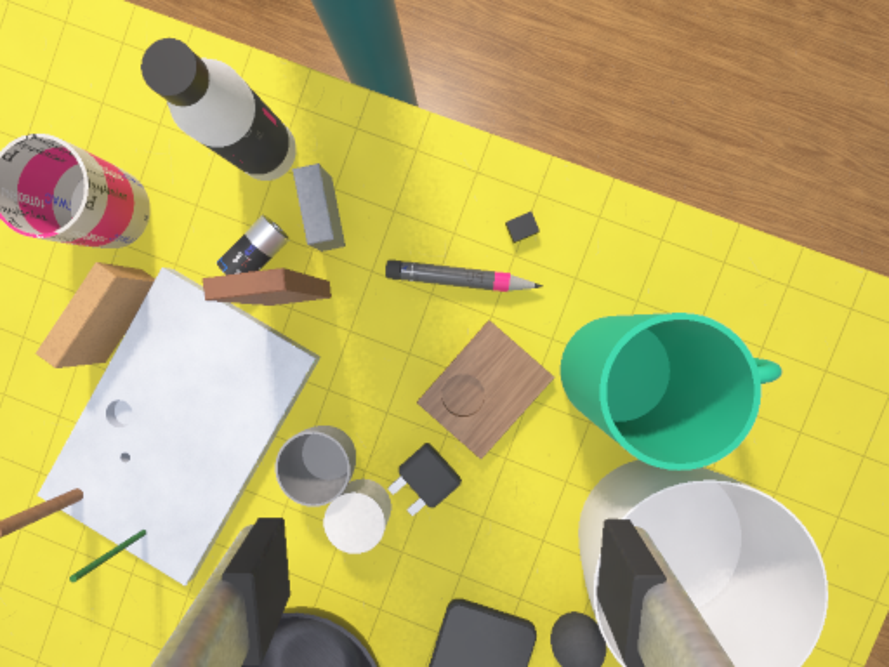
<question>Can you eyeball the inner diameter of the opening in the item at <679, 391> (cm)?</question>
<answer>Around 8 centimetres</answer>
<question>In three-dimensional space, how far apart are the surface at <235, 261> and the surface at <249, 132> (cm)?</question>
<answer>Around 9 centimetres</answer>
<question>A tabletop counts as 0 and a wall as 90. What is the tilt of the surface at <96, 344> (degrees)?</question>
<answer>Around 90 degrees</answer>
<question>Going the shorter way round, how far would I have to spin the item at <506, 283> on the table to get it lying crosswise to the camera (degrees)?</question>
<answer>Around 7 degrees</answer>
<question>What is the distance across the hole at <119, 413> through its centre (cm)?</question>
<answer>Around 2 centimetres</answer>
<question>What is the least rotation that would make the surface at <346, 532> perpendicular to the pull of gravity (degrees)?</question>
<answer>Around 0 degrees</answer>
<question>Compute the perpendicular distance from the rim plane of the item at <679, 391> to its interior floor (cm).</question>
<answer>Around 10 centimetres</answer>
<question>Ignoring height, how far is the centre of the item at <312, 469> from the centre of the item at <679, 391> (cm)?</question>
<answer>Around 23 centimetres</answer>
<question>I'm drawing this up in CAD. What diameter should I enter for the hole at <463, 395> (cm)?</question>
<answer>Around 3 centimetres</answer>
